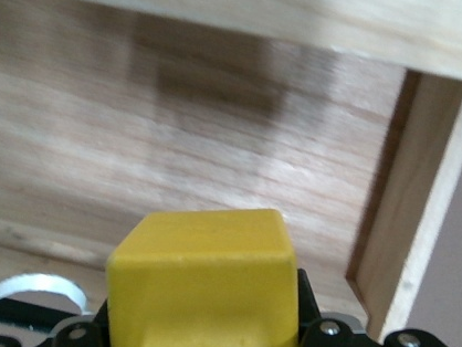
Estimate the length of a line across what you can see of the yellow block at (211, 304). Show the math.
Physical size ≈ 4.8 cm
Endpoints: (108, 308), (296, 302)
Size in pixels = sqrt((296 - 108)^2 + (308 - 302)^2) = 188 px
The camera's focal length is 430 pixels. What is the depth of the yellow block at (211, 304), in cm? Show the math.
Depth = focal length * physical size / size in pixels = 430 * 4.8 / 188 = 11.0 cm
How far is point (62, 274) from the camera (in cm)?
20.5
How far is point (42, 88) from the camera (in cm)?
23.3
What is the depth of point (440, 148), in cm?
18.2
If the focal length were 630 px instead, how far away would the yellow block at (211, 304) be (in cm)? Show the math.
Depth = focal length * physical size / size in pixels = 630 * 4.8 / 188 = 16.1 cm
